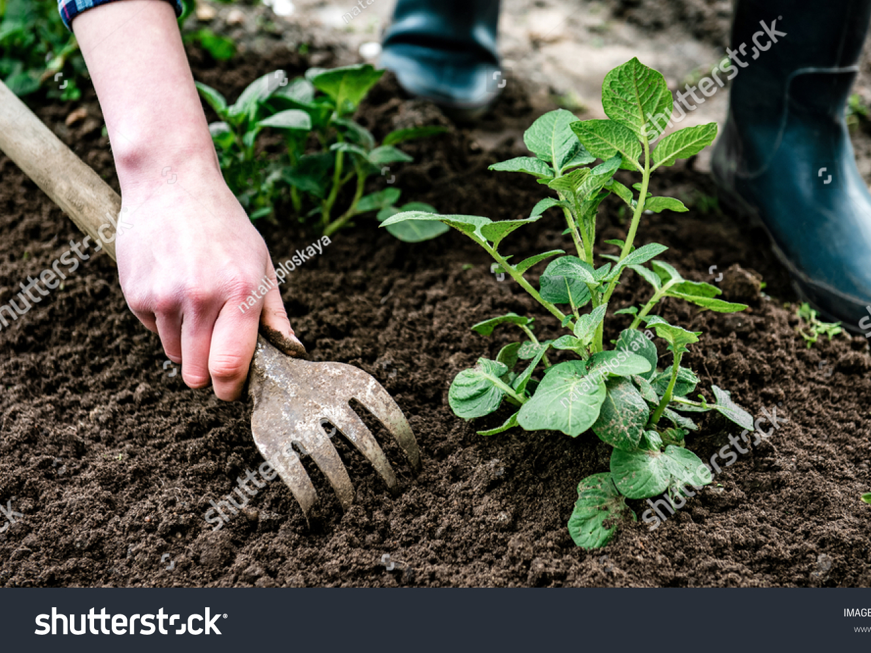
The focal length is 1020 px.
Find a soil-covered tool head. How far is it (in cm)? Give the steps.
Position in the image: (306, 415)
Edge pixels: (253, 370), (396, 480)
Span in pixels = √((396 - 253)² + (480 - 370)²) = 180 px
Actual span ≈ 10.0 cm
Depth = focal length · actual span / span in pixels = 1020 · 10.0 / 180 = 56.7 cm
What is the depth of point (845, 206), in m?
0.744
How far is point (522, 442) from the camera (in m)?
0.584
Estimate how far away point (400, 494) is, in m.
0.572
